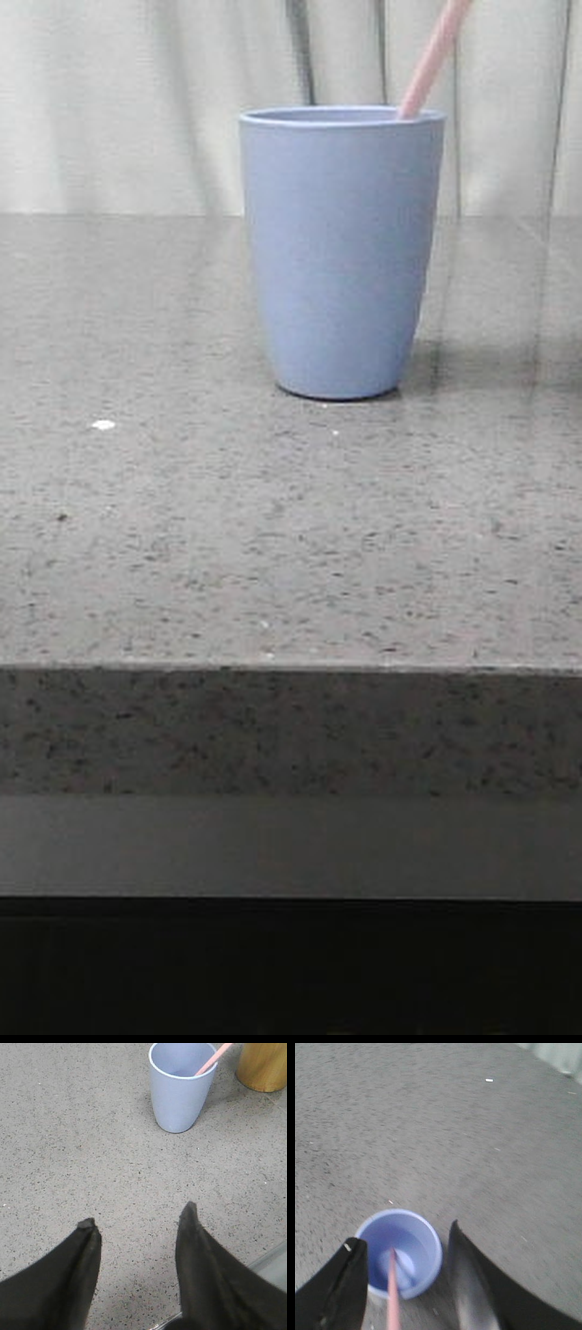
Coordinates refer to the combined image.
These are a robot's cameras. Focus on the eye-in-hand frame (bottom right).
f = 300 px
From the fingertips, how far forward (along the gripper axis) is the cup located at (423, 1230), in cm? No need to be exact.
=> 15
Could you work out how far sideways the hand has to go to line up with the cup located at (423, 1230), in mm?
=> right by 17
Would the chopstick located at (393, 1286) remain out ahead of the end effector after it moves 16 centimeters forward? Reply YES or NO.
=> NO
